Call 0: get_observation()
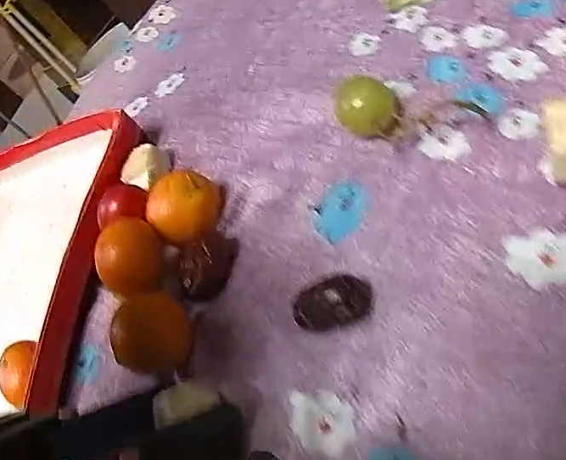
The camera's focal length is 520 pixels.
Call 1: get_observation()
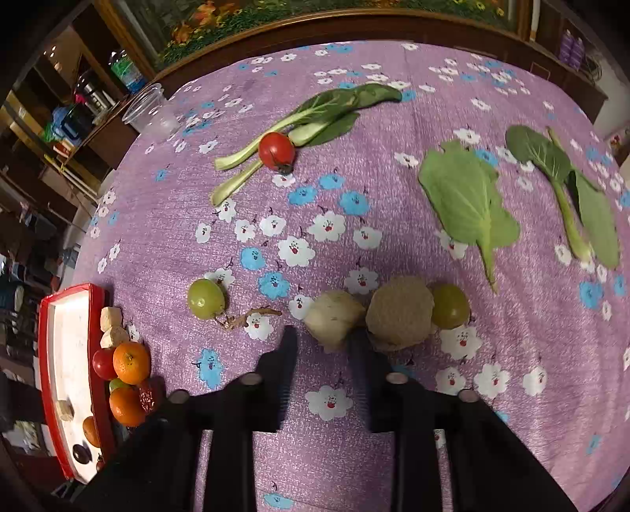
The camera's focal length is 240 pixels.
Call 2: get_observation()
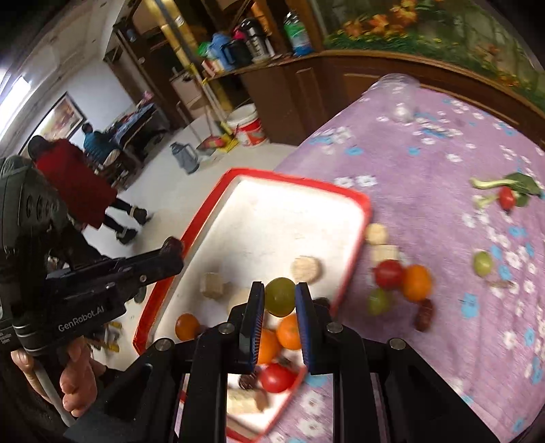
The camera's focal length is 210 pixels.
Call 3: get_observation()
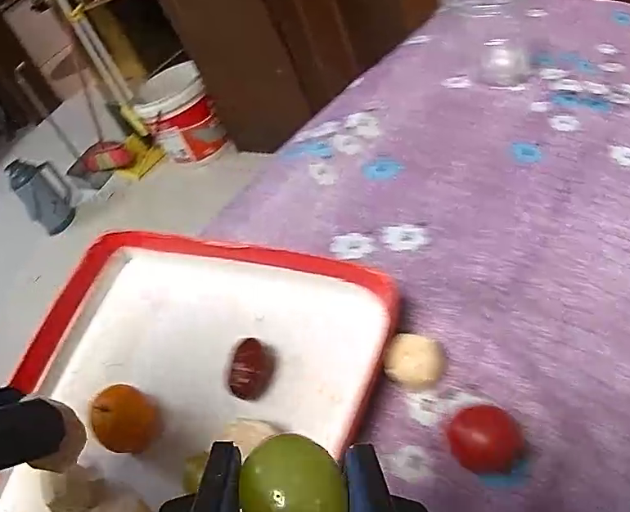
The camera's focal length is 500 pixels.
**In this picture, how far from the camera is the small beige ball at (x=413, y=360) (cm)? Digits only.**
22.9

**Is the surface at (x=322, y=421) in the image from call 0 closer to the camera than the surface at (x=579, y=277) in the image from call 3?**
yes

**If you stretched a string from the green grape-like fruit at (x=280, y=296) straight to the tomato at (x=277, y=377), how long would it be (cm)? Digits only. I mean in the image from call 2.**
9.6

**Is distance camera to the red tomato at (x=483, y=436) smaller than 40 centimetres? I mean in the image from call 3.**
yes

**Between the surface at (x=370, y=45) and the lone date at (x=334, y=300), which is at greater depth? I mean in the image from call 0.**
surface at (x=370, y=45)

